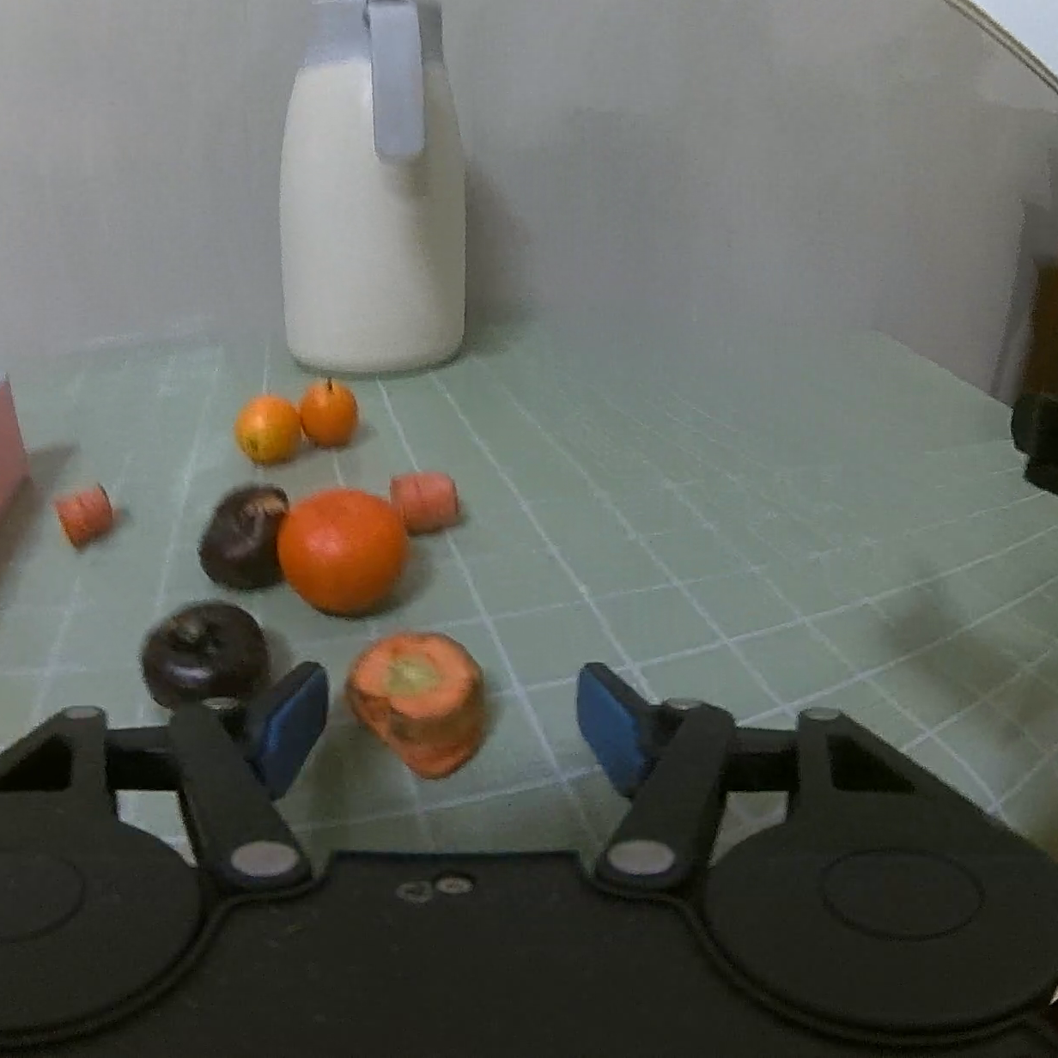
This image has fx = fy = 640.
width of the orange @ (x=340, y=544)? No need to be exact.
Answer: 4 centimeters
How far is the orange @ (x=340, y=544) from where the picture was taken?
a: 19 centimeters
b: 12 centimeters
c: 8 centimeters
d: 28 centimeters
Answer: a: 19 centimeters
